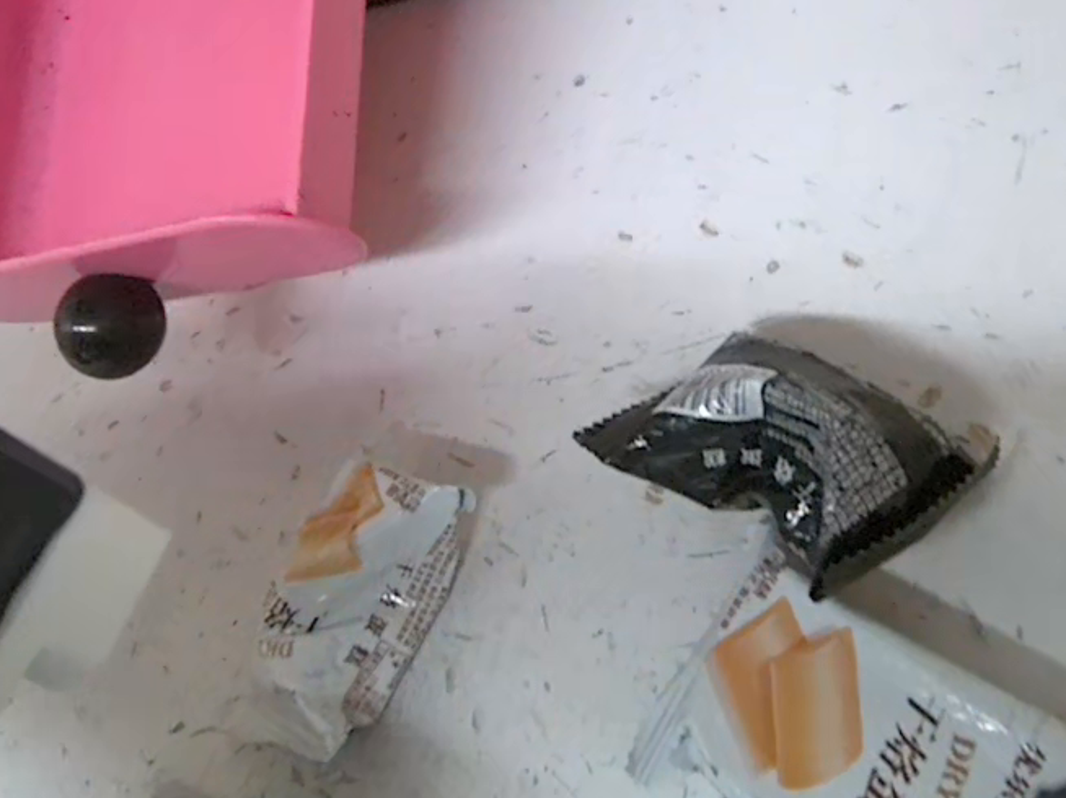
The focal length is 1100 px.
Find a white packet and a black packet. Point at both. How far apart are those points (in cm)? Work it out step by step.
White packet: at (369, 569), depth: about 27.5 cm
Black packet: at (770, 425), depth: about 22.9 cm
Difference in the image plane: about 10.2 cm
Depth difference = 27.5 - 22.9 = 4.6 cm
Total distance = sqrt(difference in the image plane^2 + depth difference^2) = sqrt(10.2^2 + 4.6^2) = 11.2 cm
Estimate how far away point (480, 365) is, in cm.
31.6
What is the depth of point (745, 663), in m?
0.220
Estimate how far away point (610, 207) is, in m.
0.323
